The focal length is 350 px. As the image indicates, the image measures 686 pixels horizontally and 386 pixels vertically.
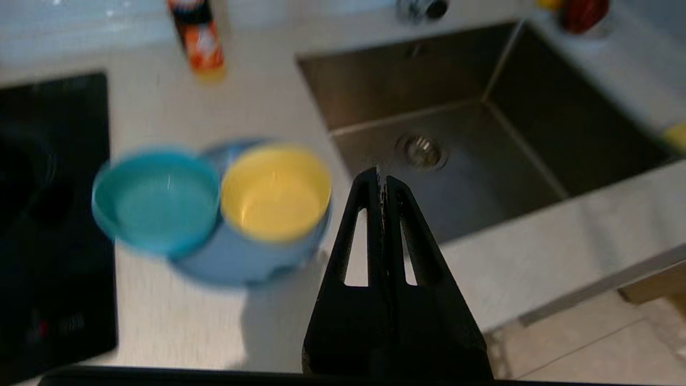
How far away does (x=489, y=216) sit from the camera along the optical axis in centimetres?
69.5

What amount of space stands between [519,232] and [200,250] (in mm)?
376

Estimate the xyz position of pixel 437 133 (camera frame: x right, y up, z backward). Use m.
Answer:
(0.216, 0.148, -0.805)

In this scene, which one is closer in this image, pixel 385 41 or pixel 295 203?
pixel 295 203

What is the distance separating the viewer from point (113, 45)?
56.9 cm

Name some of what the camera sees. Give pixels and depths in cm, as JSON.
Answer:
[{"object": "yellow bowl", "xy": [275, 193], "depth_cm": 42.4}, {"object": "sink", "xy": [482, 133], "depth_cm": 81.2}]

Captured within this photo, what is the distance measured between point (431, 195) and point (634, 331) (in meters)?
1.015

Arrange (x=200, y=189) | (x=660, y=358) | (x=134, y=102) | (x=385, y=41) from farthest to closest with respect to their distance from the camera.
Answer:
(x=660, y=358) > (x=385, y=41) > (x=134, y=102) > (x=200, y=189)

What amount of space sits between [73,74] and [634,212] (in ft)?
2.711

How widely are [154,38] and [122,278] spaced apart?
427 millimetres

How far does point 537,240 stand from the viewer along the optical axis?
1.386 feet

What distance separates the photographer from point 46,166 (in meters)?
0.430

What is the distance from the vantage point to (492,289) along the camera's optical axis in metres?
0.385

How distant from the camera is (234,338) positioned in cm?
34.2

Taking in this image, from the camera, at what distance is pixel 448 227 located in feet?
2.229

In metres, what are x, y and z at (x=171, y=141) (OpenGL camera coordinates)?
(-0.233, 0.076, -0.469)

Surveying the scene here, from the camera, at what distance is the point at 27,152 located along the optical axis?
440 millimetres

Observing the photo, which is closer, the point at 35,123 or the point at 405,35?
the point at 35,123
